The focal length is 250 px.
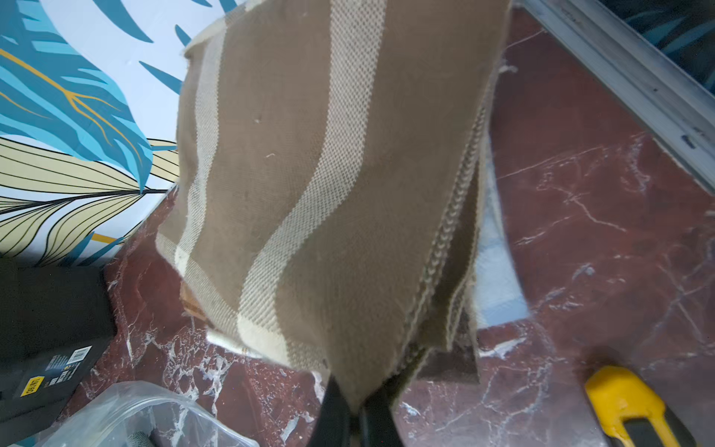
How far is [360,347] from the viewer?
0.081 m

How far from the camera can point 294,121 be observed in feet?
0.501

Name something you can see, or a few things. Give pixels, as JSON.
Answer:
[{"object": "brown plaid blanket", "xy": [309, 174]}]

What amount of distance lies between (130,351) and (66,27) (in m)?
0.418

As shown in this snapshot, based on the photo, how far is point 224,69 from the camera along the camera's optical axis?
195 millimetres

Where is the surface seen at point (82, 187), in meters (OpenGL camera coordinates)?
(-0.386, 0.044, -0.359)

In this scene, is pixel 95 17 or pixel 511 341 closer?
pixel 511 341

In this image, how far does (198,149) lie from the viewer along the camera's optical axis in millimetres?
209

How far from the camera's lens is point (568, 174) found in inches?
6.74

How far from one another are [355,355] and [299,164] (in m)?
0.103

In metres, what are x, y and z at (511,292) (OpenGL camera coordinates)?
(0.110, -0.046, -0.172)

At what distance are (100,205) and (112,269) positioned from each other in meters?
0.130

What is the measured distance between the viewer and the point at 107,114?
0.979 ft

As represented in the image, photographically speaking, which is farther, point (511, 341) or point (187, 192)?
point (187, 192)

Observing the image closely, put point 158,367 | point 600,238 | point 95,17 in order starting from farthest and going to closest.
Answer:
point 158,367
point 95,17
point 600,238

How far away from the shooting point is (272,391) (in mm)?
271

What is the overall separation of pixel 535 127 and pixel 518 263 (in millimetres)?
93

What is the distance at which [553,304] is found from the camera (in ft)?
0.556
